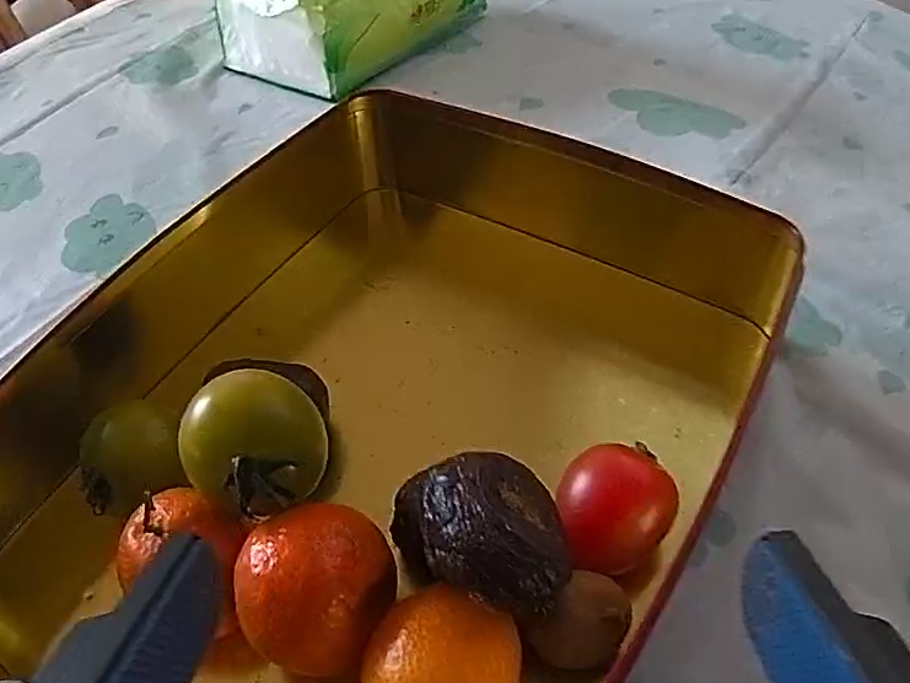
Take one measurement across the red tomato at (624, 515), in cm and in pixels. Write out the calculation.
Physical span ≈ 3.1 cm
Edge pixels: (563, 475), (662, 540)
Span in the image = sqrt((662 - 563)^2 + (540 - 475)^2) = 118 px
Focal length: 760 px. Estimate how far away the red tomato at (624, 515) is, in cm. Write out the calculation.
Distance = focal length * physical span / span in the image = 760 * 3.1 / 118 = 20.0 cm
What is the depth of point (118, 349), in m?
0.220
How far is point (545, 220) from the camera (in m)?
0.276
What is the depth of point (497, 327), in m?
0.257
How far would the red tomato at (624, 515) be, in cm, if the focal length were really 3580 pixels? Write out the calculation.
Distance = focal length * physical span / span in the image = 3580 * 3.1 / 118 = 94.1 cm
